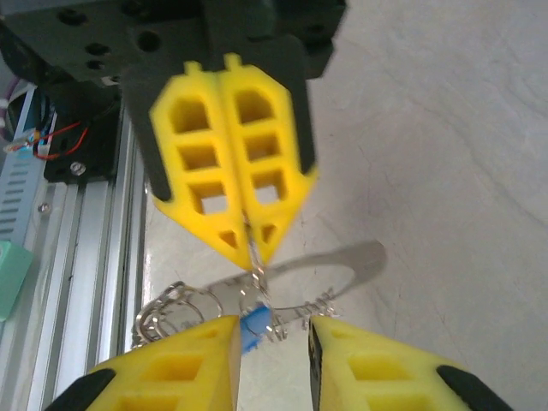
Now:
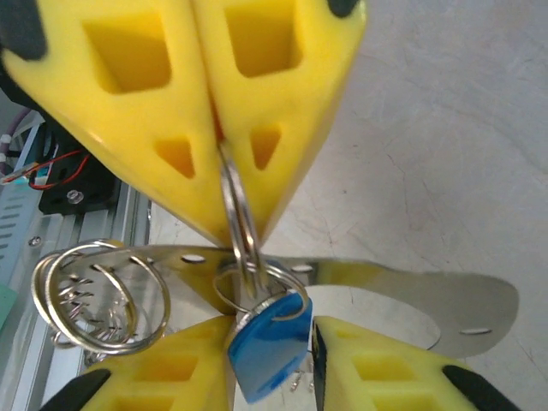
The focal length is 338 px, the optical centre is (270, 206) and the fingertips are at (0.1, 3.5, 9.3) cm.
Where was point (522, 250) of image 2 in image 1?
[454, 238]
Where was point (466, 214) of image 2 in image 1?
[415, 205]
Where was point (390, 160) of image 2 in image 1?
[360, 151]
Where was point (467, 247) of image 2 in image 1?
[412, 232]
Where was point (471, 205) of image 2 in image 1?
[420, 197]
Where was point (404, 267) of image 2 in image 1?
[359, 246]
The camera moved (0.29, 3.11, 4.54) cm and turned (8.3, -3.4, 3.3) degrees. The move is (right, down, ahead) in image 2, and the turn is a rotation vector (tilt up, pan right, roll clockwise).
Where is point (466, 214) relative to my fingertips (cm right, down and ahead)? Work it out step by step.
Same point in image 1: (415, 205)
Lens distortion: small
With the camera's turn undone = (415, 205) rotated by (-8.3, 3.4, -3.3) degrees = (442, 246)
Disparity in y = 246 - 214 = 32 px
Pixels from centre = 246 - 206 = 40 px
Depth = (focal length × move down - pixels from centre × move ahead) / disparity = (338 × 3.11 - 40 × 4.54) / 32 = (1051.18 - 181.6) / 32 = 869.58 / 32 = 27.2 cm
Right of the camera ≈ 16.0 cm
Down from the camera ≈ 0.6 cm
Offset = (right, down, depth) - fingertips = (16.0, 0.6, 27.2) - (0.1, 3.5, 9.3) = (15.9, -2.9, 17.9) cm
Would closing now pinch that exact spot? no
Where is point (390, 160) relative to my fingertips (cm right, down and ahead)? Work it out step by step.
Same point in image 1: (360, 151)
Lens distortion: small
With the camera's turn undone = (360, 151) rotated by (-8.3, 3.4, -3.3) degrees = (378, 194)
Disparity in y = 194 - 160 = 34 px
Pixels from centre = 194 - 206 = -12 px
Depth = (focal length × move down - pixels from centre × move ahead) / disparity = (338 × 3.11 - (-12) × 4.54) / 34 = (1051.18 - (-54.48)) / 34 = 1105.66 / 34 = 32.5 cm
Right of the camera = (x - centre x) × depth / focal length = (390 - 270) × 32.5 / 338 = 11.5 cm
Down from the camera = (y - centre y) × depth / focal length = (160 - 206) × 32.5 / 338 = -4.4 cm
Offset = (right, down, depth) - fingertips = (11.5, -4.4, 32.5) - (0.1, 3.5, 9.3) = (11.4, -7.9, 23.2) cm
Would closing now pinch that exact spot? no
